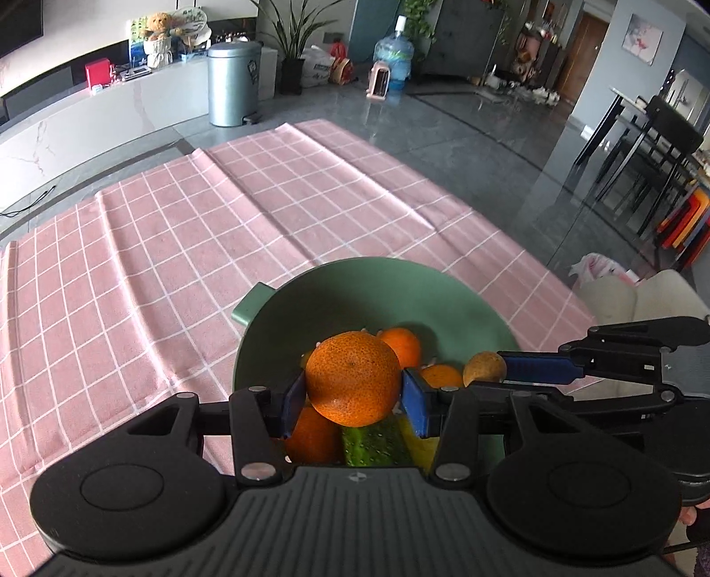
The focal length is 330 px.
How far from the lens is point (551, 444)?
6.1cm

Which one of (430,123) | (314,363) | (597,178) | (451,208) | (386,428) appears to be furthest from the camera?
(597,178)

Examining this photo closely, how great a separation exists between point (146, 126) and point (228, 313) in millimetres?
1513

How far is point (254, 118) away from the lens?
136.5 centimetres

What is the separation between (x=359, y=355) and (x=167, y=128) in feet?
5.529

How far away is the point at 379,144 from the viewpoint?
55.39 inches

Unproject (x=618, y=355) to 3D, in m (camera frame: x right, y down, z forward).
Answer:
(0.140, 0.032, 0.134)

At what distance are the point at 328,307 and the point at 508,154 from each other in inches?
76.00

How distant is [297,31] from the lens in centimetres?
140.7

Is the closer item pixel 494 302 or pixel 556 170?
pixel 494 302

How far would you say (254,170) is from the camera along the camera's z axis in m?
0.433

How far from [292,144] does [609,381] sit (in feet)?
1.927

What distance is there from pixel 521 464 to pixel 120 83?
1711 millimetres

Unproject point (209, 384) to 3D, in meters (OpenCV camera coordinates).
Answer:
(-0.119, 0.071, 0.243)

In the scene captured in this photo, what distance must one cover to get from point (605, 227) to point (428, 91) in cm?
167.0

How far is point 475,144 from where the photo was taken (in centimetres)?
167.2

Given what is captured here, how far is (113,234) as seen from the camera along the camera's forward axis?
1.039 ft

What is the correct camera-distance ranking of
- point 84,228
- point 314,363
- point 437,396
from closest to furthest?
point 437,396, point 314,363, point 84,228

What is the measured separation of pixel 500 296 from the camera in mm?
361

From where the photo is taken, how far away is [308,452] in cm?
19.2

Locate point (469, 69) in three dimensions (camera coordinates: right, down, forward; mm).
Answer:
(1098, -2218, 2535)

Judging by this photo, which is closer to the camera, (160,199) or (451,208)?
(160,199)

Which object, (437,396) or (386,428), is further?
(386,428)
